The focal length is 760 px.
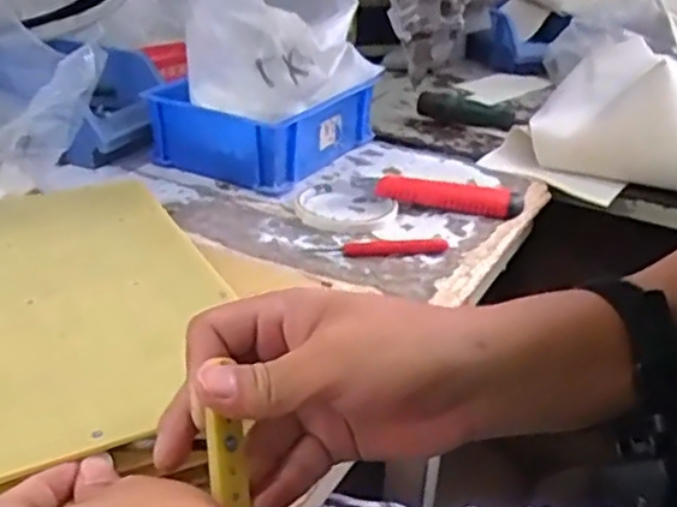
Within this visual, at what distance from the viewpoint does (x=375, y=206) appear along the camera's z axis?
2.152ft

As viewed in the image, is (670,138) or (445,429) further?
(670,138)

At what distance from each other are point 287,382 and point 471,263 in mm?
324

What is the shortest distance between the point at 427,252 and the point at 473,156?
249 mm

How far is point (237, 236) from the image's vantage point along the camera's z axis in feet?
1.962

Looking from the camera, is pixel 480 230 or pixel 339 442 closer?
pixel 339 442

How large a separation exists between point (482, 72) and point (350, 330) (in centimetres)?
90.8

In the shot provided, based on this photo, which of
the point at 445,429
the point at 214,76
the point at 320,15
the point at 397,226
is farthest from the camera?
the point at 320,15

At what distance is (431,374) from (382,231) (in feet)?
1.103

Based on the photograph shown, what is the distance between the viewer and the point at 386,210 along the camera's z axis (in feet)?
2.139

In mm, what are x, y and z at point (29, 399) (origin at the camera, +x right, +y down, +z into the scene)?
(-143, 68, 358)

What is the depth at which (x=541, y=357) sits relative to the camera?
0.307 m

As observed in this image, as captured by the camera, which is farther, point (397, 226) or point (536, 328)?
point (397, 226)

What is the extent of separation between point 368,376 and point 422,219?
0.372m

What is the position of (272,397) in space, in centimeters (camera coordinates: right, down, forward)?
(-2.4, 5.3, 27.9)

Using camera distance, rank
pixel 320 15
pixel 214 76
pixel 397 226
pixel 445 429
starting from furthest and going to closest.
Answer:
pixel 320 15 → pixel 214 76 → pixel 397 226 → pixel 445 429

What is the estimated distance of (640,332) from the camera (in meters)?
0.334

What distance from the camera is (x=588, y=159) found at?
74.3 cm

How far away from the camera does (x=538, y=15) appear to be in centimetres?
113.2

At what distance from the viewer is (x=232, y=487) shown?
28.3cm

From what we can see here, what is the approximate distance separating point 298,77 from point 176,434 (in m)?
0.430

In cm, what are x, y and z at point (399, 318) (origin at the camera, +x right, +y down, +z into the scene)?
(2.4, 2.5, 29.3)

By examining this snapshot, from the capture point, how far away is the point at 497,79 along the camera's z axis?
1074mm
